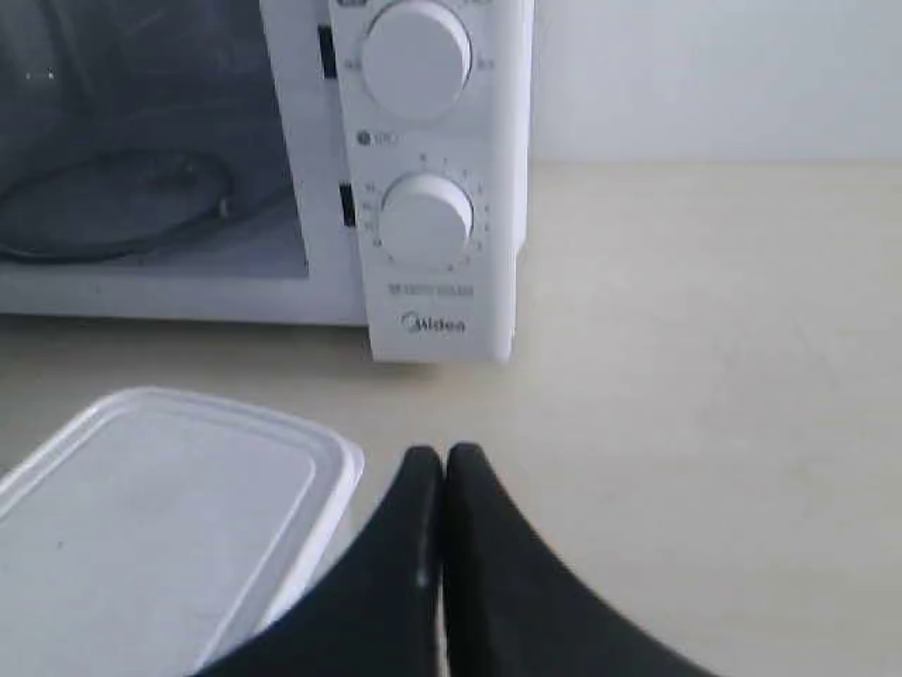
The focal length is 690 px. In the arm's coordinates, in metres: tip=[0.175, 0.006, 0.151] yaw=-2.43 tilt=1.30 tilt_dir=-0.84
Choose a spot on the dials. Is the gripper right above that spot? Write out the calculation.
Dials: pixel (424, 217)
Spot straight below the gripper: below the image
Gap right in the image ≈ -0.012 m
Gap up in the image ≈ 0.215 m
Image right, in the arm's axes = (cos(yaw), sin(yaw)) = (cos(-2.43), sin(-2.43)) = (-0.757, -0.653)
Image up, in the arm's axes = (-sin(yaw), cos(yaw)) = (0.653, -0.757)
Move = gap right * image right + gap up * image up = -0.012 * (-0.757, -0.653) + 0.215 * (0.653, -0.757) = (0.149, -0.155) m
Target = tip + move = (0.175, 0.006) + (0.149, -0.155) = (0.324, -0.149) m
Distance to move = sqrt(0.149^2 + (-0.155)^2) = 0.215 m
Lined up (within 0.02 m)? 0.215 >= 0.02, so no
